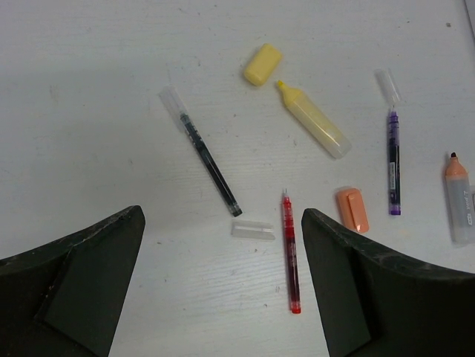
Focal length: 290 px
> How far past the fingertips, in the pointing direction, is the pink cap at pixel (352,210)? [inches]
I'd say 3.3 inches.
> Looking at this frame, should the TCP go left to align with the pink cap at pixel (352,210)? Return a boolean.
False
